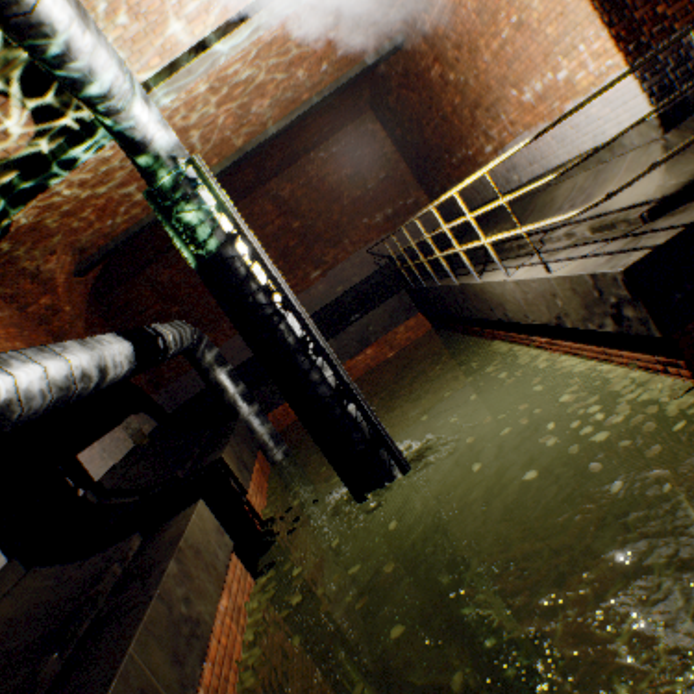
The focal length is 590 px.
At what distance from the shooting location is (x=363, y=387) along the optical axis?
15.2 metres

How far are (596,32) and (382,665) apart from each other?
930 centimetres

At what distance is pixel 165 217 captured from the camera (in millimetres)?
6762

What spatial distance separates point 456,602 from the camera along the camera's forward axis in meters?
7.58

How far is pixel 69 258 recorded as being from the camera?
11.3 metres

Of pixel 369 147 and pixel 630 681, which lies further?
pixel 369 147

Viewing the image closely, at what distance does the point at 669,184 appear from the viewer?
6354 millimetres

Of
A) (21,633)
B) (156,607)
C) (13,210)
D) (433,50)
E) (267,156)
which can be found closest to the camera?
(156,607)

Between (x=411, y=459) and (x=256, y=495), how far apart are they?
672cm

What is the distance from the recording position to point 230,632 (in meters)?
5.61

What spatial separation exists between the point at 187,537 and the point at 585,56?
7.43 m

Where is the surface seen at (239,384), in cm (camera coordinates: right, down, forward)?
(-222, 76, 1191)

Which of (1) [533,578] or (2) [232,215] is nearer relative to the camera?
(2) [232,215]

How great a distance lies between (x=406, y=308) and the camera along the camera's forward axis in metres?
15.1

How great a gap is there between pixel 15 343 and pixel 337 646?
748cm

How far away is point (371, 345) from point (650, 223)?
9527 mm

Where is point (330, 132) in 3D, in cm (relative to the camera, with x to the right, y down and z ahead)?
(-52, -588, 1647)

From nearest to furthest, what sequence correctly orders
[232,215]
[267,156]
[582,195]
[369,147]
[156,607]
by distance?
1. [156,607]
2. [232,215]
3. [582,195]
4. [267,156]
5. [369,147]

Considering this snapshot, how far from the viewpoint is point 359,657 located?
9.22 m

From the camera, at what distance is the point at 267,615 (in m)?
6.76

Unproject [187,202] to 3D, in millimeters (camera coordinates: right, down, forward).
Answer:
(-1886, -1687, 6859)

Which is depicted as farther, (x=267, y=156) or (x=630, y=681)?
(x=267, y=156)

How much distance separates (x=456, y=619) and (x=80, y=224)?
904 centimetres
